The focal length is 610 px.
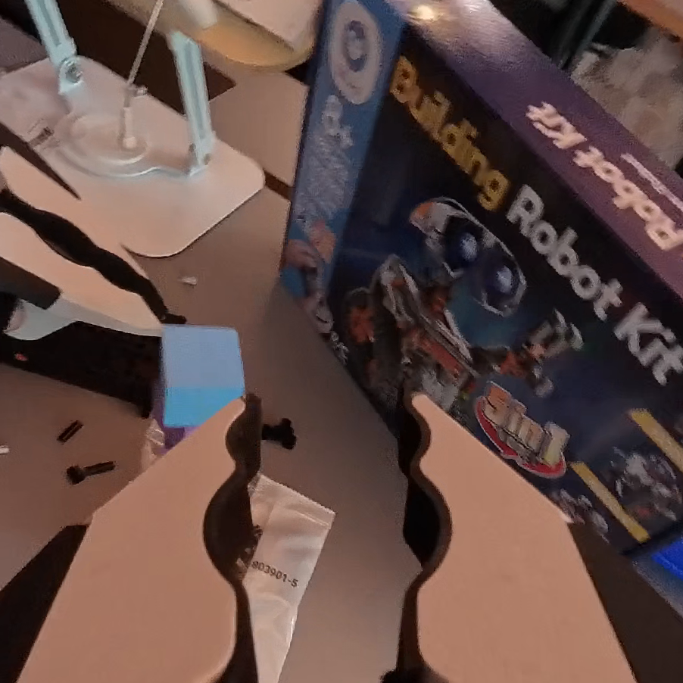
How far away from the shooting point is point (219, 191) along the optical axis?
1.819 ft

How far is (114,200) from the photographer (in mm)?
510

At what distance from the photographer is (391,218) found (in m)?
0.365

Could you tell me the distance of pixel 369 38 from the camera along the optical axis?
0.342m

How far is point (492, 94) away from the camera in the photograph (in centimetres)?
29.4

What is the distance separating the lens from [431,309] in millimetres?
358

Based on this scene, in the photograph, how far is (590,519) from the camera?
298 mm

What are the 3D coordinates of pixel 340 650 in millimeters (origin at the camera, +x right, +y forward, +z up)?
(0, 322, -178)

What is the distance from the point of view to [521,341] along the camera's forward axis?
0.307 metres

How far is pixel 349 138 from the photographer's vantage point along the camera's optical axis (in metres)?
0.379
